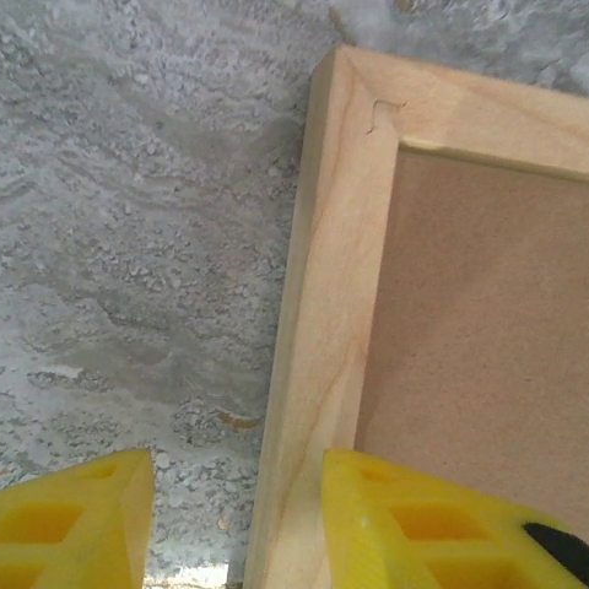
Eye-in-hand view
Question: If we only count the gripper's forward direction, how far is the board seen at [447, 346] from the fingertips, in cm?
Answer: 2.4

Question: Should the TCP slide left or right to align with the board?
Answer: right

